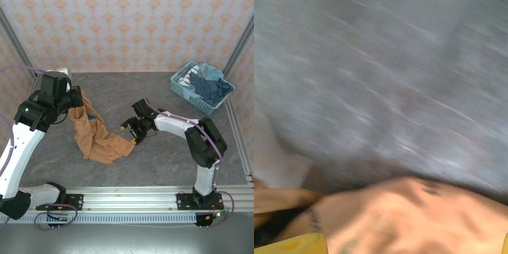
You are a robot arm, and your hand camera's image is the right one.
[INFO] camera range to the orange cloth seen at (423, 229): 14.6 cm.
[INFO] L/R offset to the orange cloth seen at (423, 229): 0.6 cm right.
